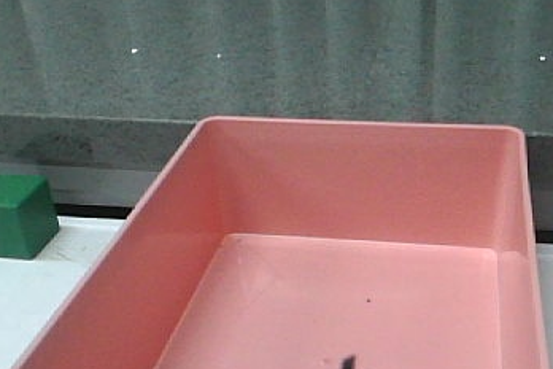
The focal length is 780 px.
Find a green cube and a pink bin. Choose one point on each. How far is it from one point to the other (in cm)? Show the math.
Green cube: at (10, 212), depth ≈ 59.8 cm
Pink bin: at (291, 247), depth ≈ 61.4 cm
Difference across the image ≈ 21.5 cm
Depth difference = 61.4 − 59.8 = 1.6 cm
Straight-line distance = √(difference across the image² + depth difference²) = √(21.5² + 1.6²) = 21.6 cm
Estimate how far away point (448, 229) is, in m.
0.599
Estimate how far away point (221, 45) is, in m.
0.769
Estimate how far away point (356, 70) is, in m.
0.698
